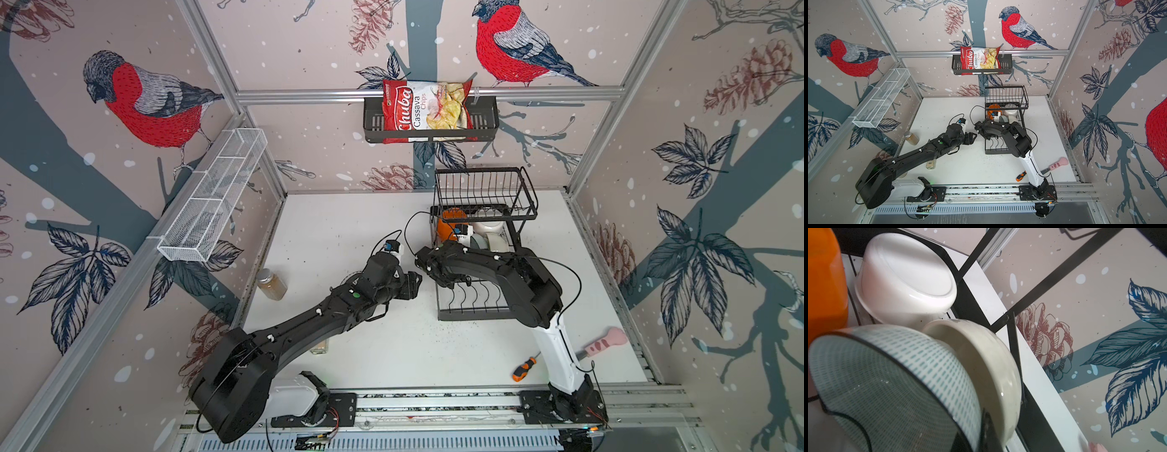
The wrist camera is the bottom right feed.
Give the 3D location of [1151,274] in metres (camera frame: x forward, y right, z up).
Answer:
(0.356, 0.356, 0.135)

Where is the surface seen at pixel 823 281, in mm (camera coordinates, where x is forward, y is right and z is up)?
(78, -92, 31)

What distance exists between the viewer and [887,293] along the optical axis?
0.131 meters

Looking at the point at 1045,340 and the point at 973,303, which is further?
the point at 1045,340

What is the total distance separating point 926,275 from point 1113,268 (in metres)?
0.444

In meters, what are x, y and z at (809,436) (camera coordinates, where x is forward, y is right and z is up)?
(0.103, -0.127, -0.064)

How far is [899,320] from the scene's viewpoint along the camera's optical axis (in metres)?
0.151

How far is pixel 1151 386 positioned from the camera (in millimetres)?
391

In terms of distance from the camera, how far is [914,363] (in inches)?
2.37

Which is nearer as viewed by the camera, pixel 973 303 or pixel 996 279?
pixel 973 303

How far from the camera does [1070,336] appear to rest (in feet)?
1.533

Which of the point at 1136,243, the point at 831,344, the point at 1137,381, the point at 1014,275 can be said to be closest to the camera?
the point at 831,344

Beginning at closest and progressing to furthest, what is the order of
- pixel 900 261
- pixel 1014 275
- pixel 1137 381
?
1. pixel 900 261
2. pixel 1137 381
3. pixel 1014 275

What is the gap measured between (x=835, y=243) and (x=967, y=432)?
122mm

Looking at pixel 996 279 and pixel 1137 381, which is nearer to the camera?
pixel 1137 381

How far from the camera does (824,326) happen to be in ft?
0.314

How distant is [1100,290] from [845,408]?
521 millimetres

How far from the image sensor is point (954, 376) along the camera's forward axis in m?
0.072

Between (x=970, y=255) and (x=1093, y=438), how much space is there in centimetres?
56.6

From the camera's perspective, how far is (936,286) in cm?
16.8

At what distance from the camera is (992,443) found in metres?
0.071

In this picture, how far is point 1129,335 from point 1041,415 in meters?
0.343

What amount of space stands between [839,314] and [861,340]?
0.237 ft
